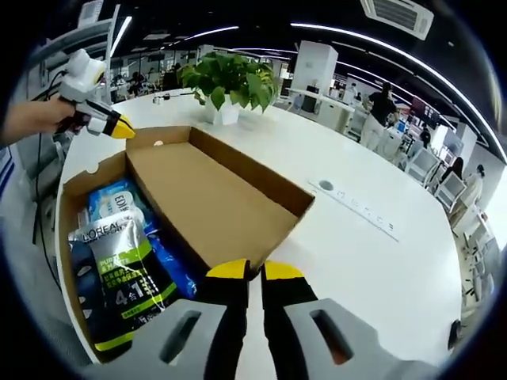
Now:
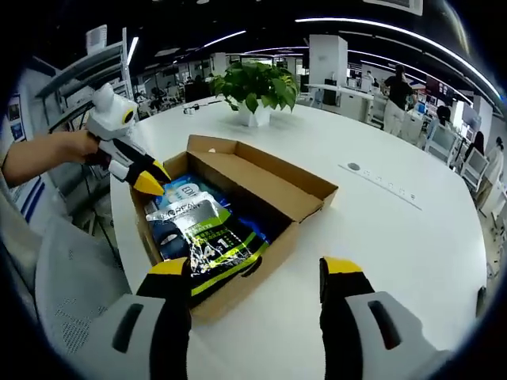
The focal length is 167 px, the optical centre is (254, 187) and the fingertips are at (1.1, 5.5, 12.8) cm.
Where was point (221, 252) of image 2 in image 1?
[134, 301]
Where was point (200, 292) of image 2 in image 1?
[108, 349]
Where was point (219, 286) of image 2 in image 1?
[127, 346]
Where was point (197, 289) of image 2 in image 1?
[105, 344]
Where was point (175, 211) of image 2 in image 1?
[96, 232]
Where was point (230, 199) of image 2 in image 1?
[159, 224]
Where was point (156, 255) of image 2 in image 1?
[71, 288]
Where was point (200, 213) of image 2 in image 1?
[120, 240]
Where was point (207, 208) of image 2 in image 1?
[129, 234]
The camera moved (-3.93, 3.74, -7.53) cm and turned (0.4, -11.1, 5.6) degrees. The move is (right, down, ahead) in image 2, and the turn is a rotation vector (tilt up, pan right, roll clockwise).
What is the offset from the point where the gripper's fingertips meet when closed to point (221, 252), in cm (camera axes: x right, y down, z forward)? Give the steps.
Match in image 1: (134, 301)
Lens distortion: too large to triangulate
Depth ≈ 18.9 cm
Right of the camera ≈ -4.0 cm
Down from the camera ≈ 7.9 cm
Offset = (right, down, depth) - fingertips = (-4.0, 7.9, 18.9) - (1.1, 5.5, 12.8) = (-5.1, 2.4, 6.1) cm
Between the fingers? no
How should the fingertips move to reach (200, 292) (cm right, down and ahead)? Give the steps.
Match in image 1: (108, 349)
Lens distortion: too large to triangulate
Depth ≈ 13.7 cm
Right of the camera ≈ -5.5 cm
Down from the camera ≈ 10.6 cm
Offset = (right, down, depth) - fingertips = (-5.5, 10.6, 13.7) - (1.1, 5.5, 12.8) = (-6.6, 5.1, 0.9) cm
Between the fingers? no
